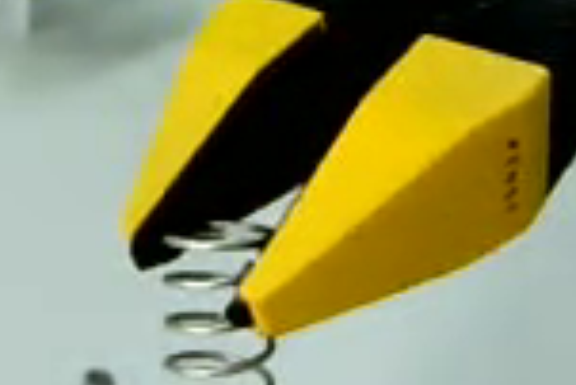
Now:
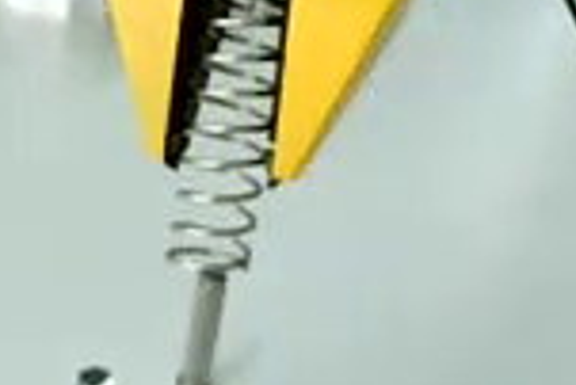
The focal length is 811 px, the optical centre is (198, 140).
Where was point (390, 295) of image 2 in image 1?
[313, 358]
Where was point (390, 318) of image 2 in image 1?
out of view
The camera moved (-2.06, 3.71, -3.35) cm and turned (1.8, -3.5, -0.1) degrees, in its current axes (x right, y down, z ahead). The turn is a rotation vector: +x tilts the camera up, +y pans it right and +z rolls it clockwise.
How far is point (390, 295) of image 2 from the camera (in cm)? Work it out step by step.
Same point in image 1: (313, 358)
Lens distortion: too large to triangulate
Estimated depth ≈ 40.6 cm
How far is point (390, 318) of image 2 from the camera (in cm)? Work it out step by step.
Same point in image 1: out of view, so can't triangulate
Estimated depth ≈ 38.7 cm
